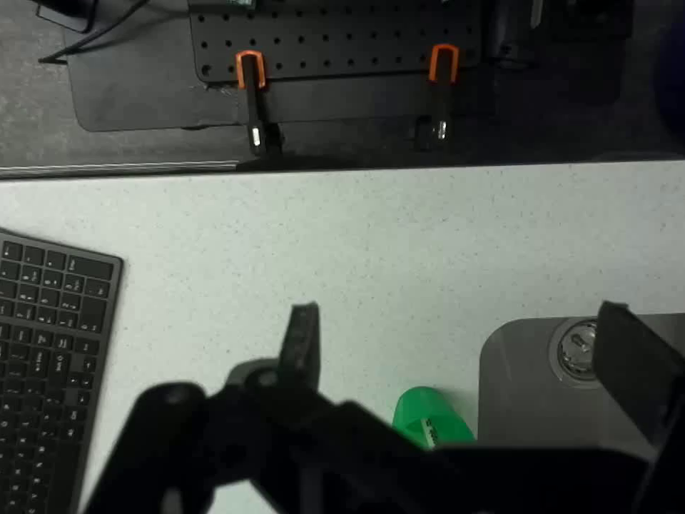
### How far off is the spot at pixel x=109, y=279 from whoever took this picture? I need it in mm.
502 millimeters.

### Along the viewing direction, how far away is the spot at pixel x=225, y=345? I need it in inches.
20.7 inches.

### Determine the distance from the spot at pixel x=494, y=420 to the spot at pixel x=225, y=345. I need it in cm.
28.8 centimeters.

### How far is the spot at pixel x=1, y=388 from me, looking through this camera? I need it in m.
0.520 meters.

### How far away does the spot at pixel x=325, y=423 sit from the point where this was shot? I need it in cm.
9.3 centimeters.

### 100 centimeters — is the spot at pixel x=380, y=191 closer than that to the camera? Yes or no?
Yes.

